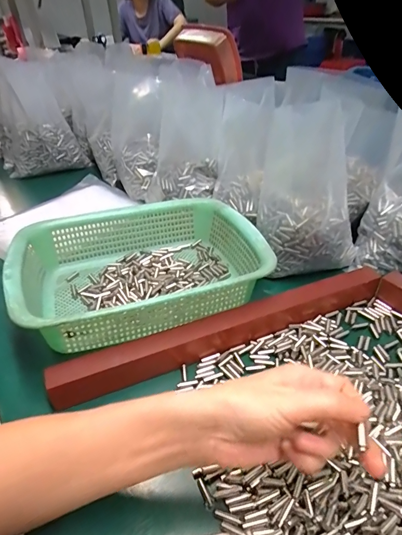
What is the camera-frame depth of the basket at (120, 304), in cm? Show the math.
Opposite edges: (5, 299), (271, 247)
True size across the view ≈ 34.7 cm
Size in pixels = √((271 - 5)² + (299 - 247)²) = 271 px
Focal length ≈ 360 px
Depth = focal length × true size / size in pixels = 360 × 34.7 / 271 = 46.1 cm
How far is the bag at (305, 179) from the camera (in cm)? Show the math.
Opposite edges: (294, 105), (309, 273)
True size across the view ≈ 21.7 cm
Size in pixels = √((309 - 294)² + (273 - 105)²) = 169 px
Depth = focal length × true size / size in pixels = 360 × 21.7 / 169 = 46.2 cm
